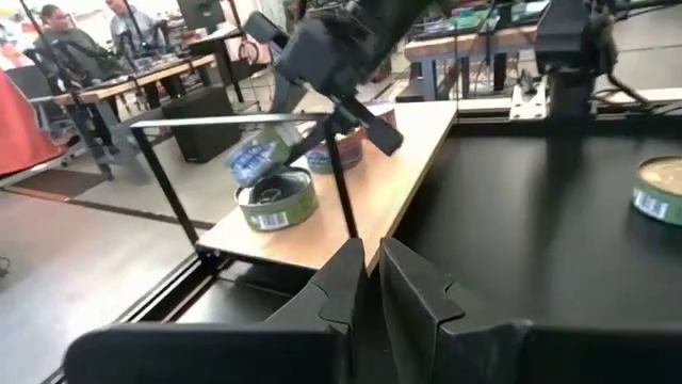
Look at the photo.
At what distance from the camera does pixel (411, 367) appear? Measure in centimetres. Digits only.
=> 7.5
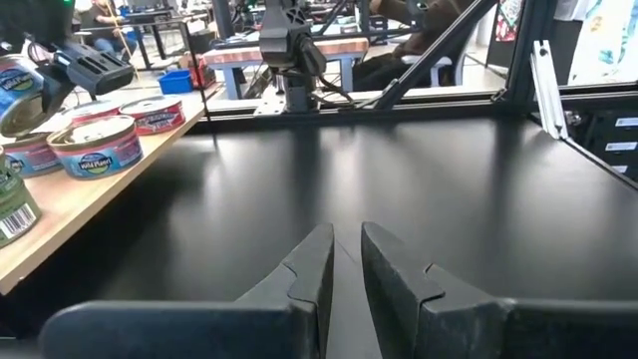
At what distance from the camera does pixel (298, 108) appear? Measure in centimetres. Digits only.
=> 55.2
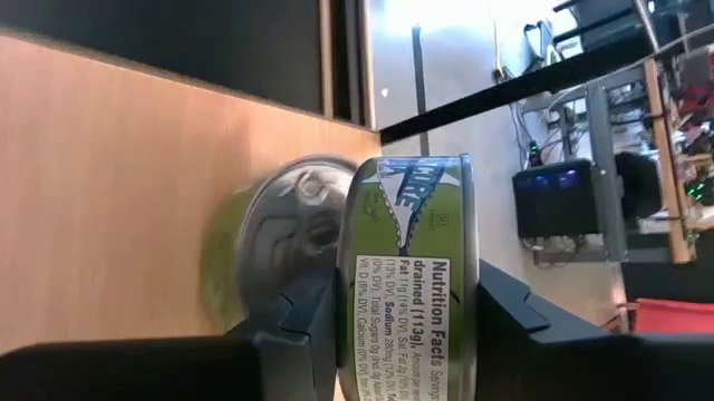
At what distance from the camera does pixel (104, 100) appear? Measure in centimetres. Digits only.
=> 12.0
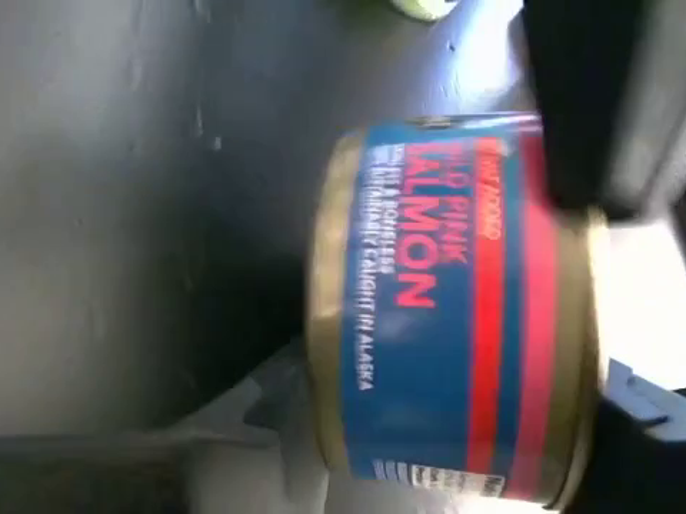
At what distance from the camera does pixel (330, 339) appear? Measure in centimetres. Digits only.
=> 7.2
